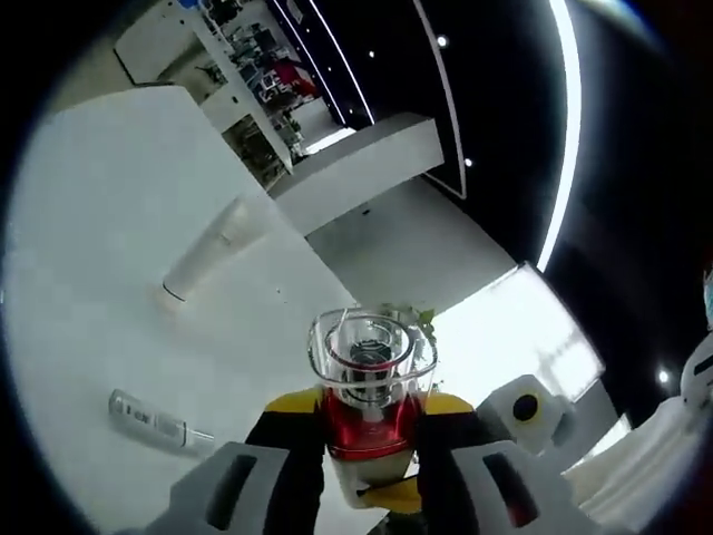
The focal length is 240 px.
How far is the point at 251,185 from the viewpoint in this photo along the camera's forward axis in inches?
29.97

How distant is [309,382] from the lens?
18.98 inches

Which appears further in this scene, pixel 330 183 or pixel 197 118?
pixel 330 183

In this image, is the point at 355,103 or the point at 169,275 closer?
the point at 169,275

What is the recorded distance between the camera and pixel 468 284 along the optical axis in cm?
253.4

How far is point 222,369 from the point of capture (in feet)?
0.893

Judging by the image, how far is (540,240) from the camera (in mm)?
2131

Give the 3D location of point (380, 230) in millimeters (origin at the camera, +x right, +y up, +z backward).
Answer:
(196, 757, -3360)

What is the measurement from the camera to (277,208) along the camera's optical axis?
38.06 inches

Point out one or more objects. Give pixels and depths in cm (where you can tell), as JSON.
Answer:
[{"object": "white tube", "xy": [206, 253], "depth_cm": 21.0}, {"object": "slim small tube", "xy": [150, 418]}, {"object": "white table", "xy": [100, 245]}]

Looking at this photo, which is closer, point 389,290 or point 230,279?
point 230,279

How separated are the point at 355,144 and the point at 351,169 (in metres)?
0.338

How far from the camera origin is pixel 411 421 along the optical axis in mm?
85

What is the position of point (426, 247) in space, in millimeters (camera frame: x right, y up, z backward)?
(767, 446, -2969)

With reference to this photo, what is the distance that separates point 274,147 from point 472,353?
9.280 feet

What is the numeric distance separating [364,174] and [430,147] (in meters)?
0.913

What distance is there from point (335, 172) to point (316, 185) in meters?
0.264

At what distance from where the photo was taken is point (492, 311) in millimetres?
2308
